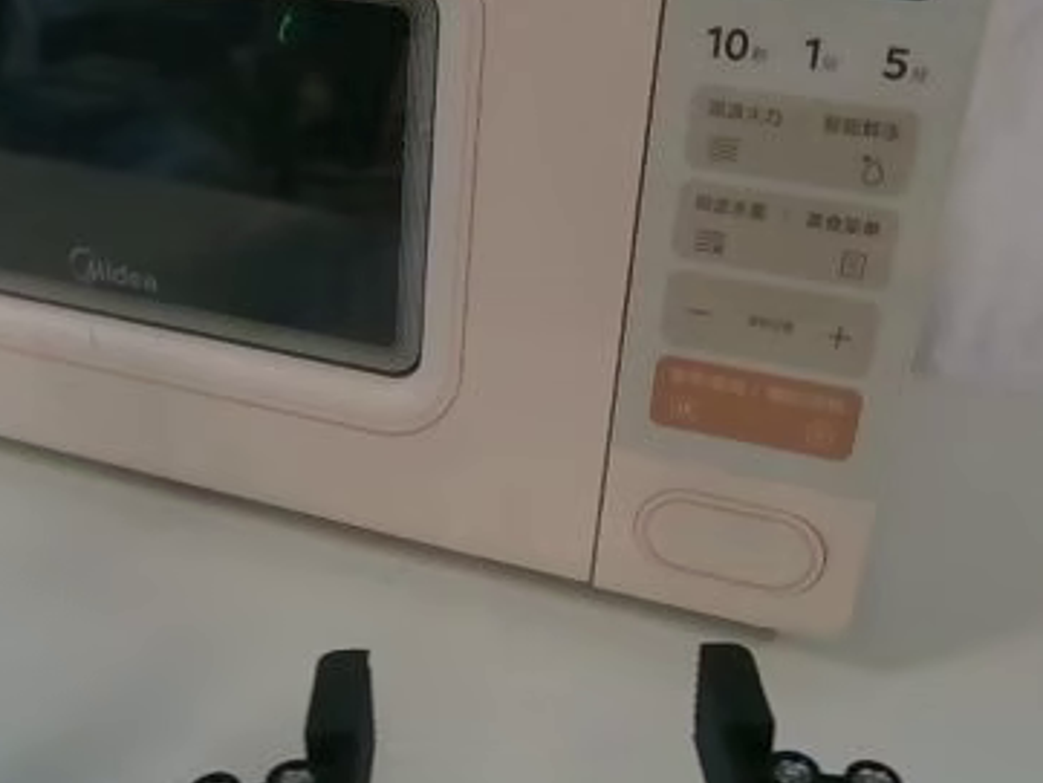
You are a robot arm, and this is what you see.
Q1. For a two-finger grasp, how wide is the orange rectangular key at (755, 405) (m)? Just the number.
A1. 0.022

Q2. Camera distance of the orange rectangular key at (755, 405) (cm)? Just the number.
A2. 32.9

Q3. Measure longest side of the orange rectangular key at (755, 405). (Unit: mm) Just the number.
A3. 59

